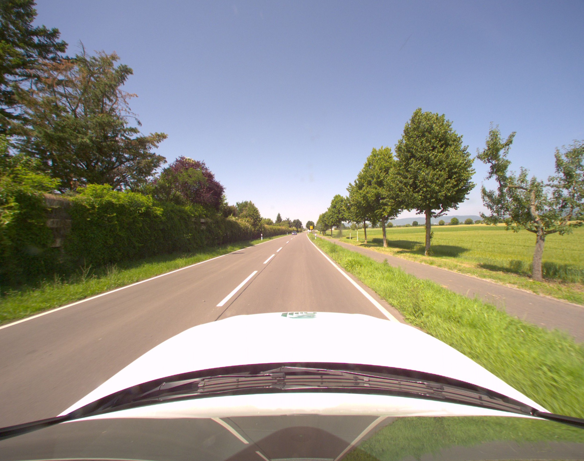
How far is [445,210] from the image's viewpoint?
1689 cm

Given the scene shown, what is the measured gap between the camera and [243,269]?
8.94 meters

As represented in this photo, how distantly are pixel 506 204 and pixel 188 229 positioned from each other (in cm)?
1800

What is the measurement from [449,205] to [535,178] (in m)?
5.10

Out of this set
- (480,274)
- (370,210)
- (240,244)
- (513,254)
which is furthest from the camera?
(370,210)

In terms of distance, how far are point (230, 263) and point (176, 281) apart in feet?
12.7

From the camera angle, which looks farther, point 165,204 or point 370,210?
point 370,210

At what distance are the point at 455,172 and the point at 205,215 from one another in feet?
63.3

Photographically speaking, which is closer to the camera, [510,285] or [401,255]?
[510,285]

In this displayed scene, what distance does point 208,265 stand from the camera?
10.3m

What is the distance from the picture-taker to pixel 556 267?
11.0 metres

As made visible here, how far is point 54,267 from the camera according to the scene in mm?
6576

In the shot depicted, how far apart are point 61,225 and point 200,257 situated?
563cm

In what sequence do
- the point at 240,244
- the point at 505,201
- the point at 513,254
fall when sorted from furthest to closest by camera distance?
the point at 240,244, the point at 513,254, the point at 505,201

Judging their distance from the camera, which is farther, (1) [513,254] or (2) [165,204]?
(1) [513,254]

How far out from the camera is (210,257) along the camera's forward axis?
13.1m

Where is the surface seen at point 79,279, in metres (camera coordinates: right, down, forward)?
(-6.61, 1.52, 6.68)

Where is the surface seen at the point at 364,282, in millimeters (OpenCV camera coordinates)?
(1937, 1496, 6199)

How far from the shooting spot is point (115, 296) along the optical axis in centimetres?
539

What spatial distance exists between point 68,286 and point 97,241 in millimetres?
2865

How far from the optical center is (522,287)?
296 inches

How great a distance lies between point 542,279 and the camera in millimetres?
9406

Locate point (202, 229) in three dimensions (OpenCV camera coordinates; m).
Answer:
(-7.35, 0.03, 17.20)
